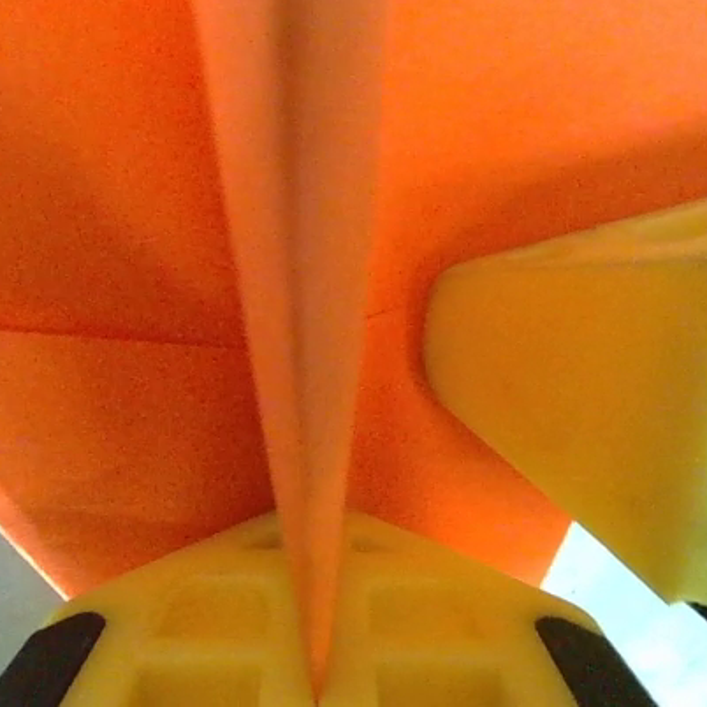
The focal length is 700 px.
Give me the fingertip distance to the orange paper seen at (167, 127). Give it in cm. 5.8
